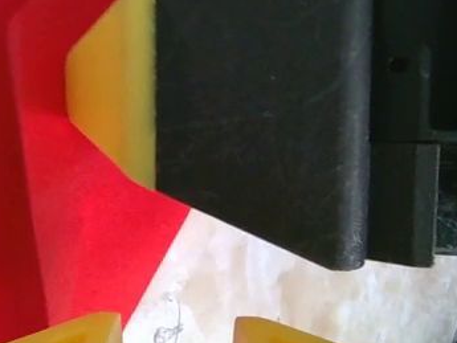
The red paper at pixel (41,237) lies roughly 5.4 cm from the fingertips.
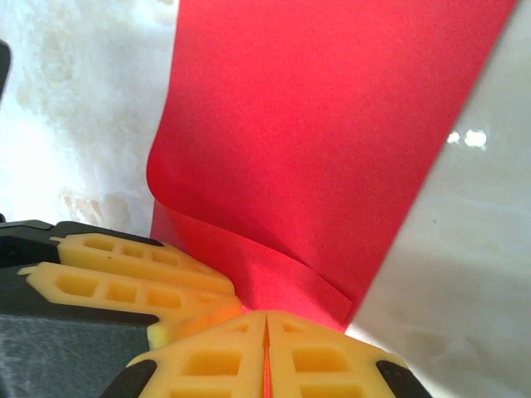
The red paper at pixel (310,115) lies roughly 6.0 cm from the fingertips.
